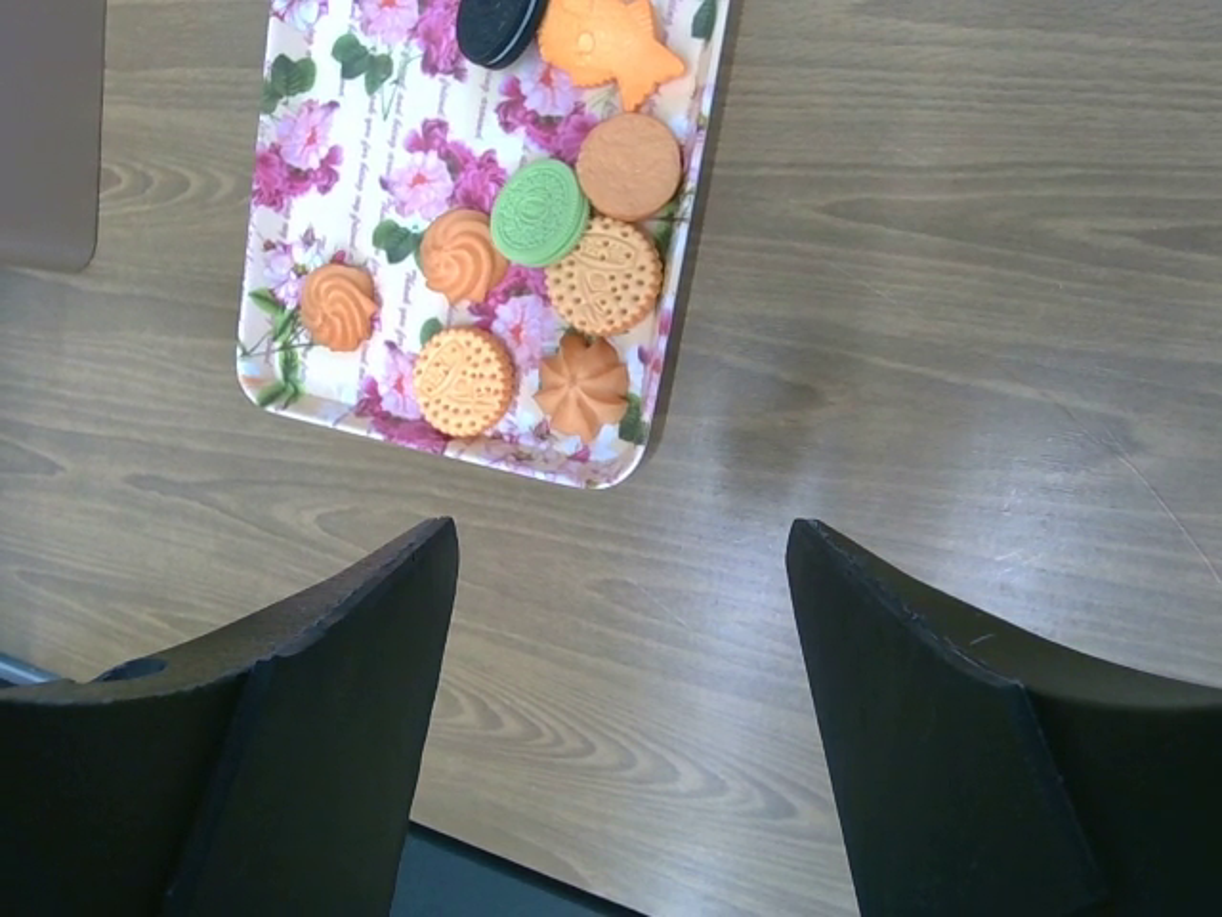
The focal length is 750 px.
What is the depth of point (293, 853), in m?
0.08
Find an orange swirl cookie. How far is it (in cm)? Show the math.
Position in the image: (464, 266)
Edges: (442, 216), (479, 301)
Apparent size = sqrt((479 - 442)^2 + (301 - 216)^2) = 93 px
Real size ≈ 3.9 cm
Depth = focal length * real size / apparent size = 750 * 3.9 / 93 = 31.5 cm
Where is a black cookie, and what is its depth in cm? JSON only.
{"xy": [499, 29], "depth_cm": 29.4}
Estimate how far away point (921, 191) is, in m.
0.27
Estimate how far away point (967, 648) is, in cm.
8.4
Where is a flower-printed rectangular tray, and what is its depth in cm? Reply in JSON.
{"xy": [388, 132], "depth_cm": 33.7}
